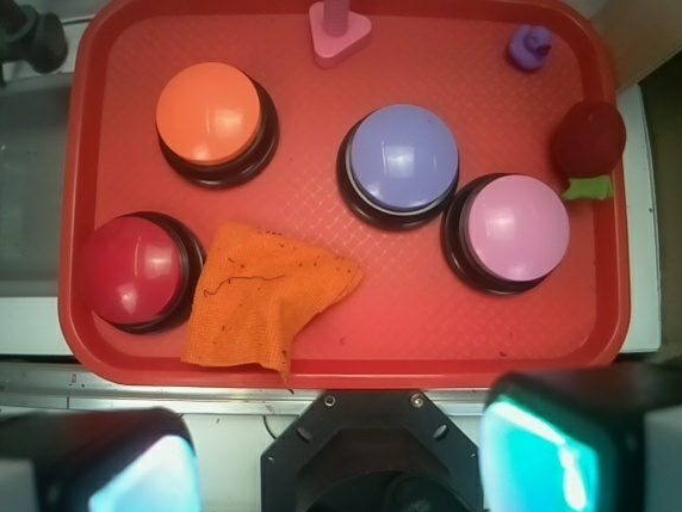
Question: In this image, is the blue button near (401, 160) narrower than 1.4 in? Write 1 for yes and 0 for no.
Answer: 0

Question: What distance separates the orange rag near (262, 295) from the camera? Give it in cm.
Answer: 26.1 cm.

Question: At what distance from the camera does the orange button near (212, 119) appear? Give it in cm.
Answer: 25.9 cm.

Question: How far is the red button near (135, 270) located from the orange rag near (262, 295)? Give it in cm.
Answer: 8.2 cm.

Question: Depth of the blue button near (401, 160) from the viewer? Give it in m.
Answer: 0.259 m.

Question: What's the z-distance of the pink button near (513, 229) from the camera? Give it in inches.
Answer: 10.2 in.

